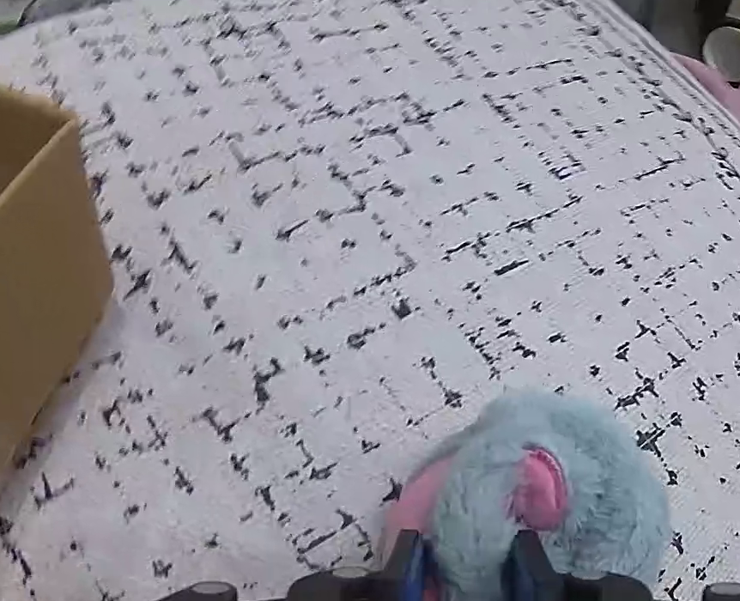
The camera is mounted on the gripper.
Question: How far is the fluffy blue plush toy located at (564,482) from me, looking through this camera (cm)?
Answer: About 14.8 cm

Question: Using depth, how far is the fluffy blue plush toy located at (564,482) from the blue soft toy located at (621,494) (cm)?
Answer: About 1.7 cm

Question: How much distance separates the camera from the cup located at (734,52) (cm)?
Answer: About 56.2 cm

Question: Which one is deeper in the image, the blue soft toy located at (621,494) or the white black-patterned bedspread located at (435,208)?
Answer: The white black-patterned bedspread

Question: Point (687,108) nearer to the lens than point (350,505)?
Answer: No

